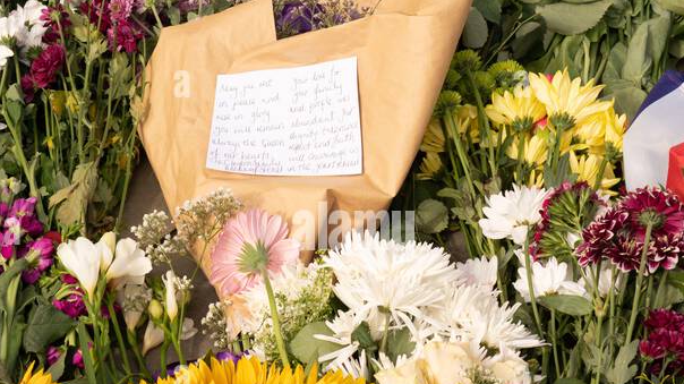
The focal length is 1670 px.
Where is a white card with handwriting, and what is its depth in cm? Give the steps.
Position in the image: (289, 121)
Edge pixels: (211, 130), (358, 114)
Span in pixels = √((358 - 211)² + (130 - 114)²) = 148 px
Actual span ≈ 14.3 cm
Depth = focal length × actual span / span in pixels = 1670 × 14.3 / 148 = 161.4 cm
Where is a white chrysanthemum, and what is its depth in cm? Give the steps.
Position in the image: (388, 280)
Edge pixels: (327, 265), (450, 287)
Span in pixels = √((450 - 327)² + (287 - 265)²) = 125 px
Actual span ≈ 10.1 cm
Depth = focal length × actual span / span in pixels = 1670 × 10.1 / 125 = 134.9 cm
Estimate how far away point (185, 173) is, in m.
1.639
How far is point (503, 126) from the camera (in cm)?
165.7
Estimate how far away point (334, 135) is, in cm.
159.1
